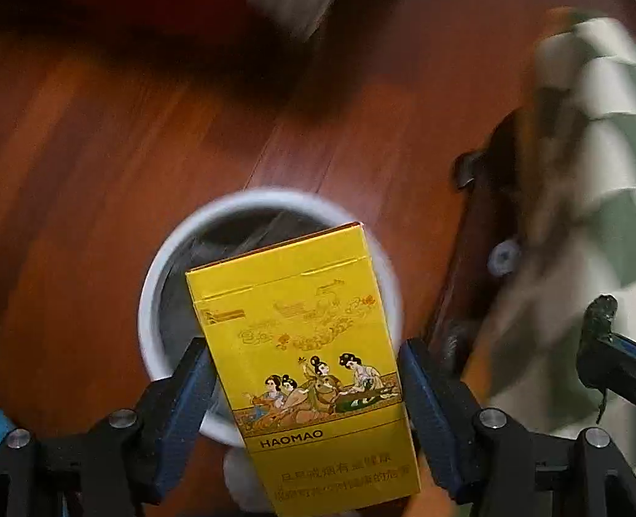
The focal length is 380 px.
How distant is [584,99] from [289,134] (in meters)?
0.518

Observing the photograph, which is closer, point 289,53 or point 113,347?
point 113,347

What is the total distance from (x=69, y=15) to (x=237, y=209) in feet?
3.092

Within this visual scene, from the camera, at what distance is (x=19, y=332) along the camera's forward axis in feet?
1.793

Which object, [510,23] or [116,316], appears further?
[510,23]

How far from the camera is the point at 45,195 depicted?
610 mm

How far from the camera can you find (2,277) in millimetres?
563

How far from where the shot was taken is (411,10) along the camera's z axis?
2.631ft

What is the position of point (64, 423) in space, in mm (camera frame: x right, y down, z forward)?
(-454, 304, 522)

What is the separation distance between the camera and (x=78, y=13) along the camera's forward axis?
717 millimetres

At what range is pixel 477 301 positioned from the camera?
57.1 centimetres

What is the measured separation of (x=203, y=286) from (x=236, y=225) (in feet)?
0.898

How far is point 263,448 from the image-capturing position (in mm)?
113

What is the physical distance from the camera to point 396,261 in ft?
2.119

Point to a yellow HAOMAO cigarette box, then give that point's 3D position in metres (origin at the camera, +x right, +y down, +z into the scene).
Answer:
(303, 364), at (-0.004, 0.031, 0.108)

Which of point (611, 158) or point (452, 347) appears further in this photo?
point (452, 347)

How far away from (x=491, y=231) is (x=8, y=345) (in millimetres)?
930

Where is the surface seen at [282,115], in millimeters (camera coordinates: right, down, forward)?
(-67, -276, 690)

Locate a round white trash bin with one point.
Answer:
[174,270]
